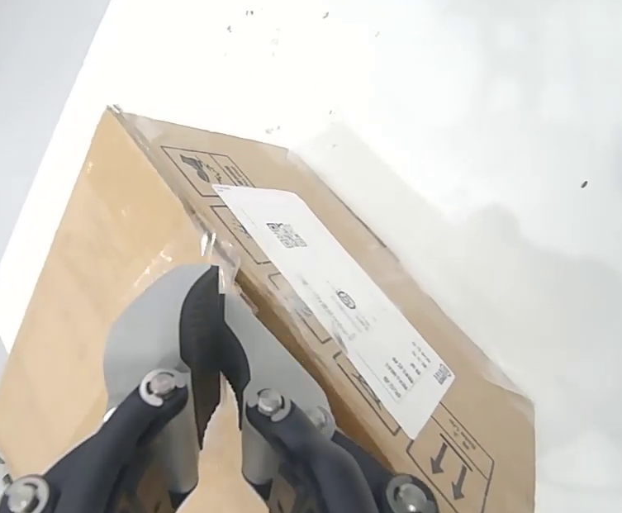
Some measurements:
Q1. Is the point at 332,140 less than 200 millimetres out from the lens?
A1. No.

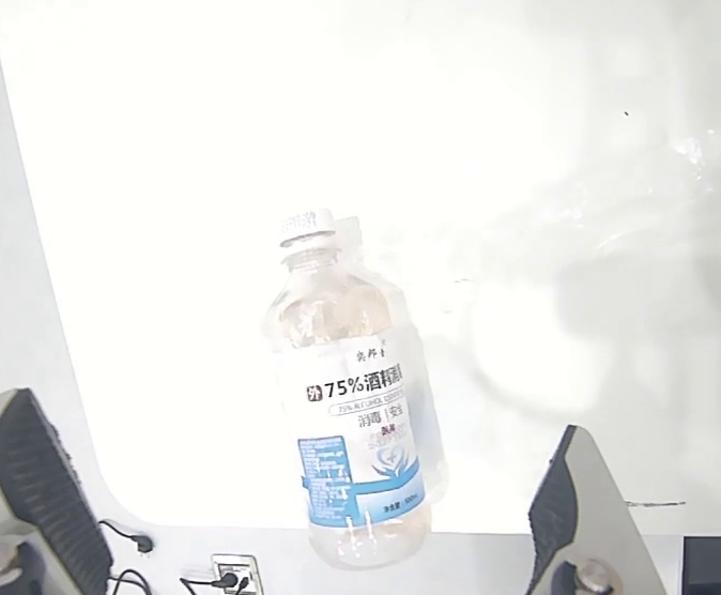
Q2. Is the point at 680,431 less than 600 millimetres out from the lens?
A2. Yes.

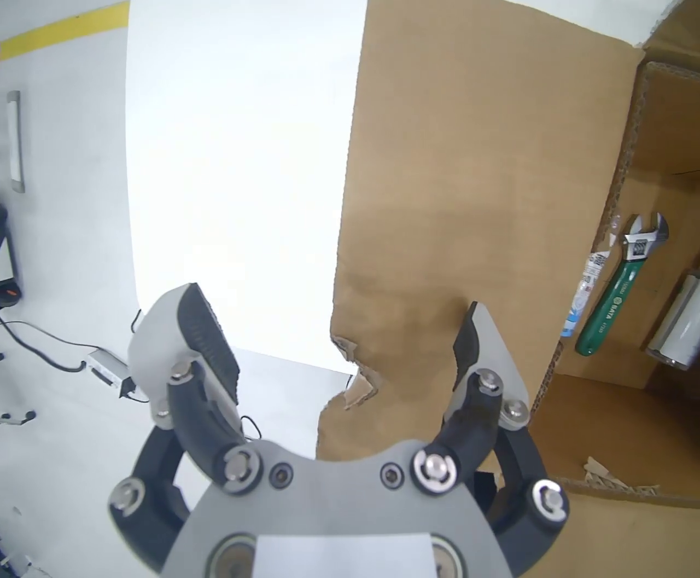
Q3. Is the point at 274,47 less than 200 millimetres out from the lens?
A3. No.

